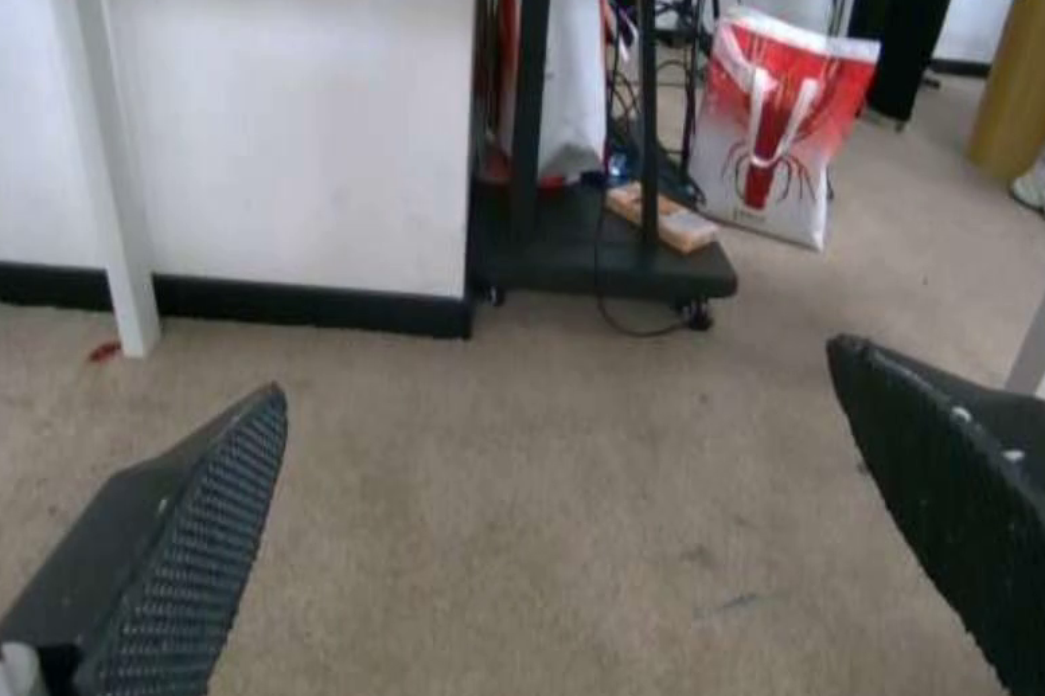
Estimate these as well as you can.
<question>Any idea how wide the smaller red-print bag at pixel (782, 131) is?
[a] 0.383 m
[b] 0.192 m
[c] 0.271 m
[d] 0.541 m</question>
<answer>c</answer>
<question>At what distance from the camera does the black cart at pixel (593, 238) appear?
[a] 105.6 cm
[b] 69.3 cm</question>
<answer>a</answer>
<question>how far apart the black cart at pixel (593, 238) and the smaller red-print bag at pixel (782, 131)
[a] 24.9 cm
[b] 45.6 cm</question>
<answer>b</answer>
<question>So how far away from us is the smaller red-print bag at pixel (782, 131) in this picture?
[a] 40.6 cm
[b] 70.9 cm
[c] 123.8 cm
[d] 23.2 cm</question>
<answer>c</answer>
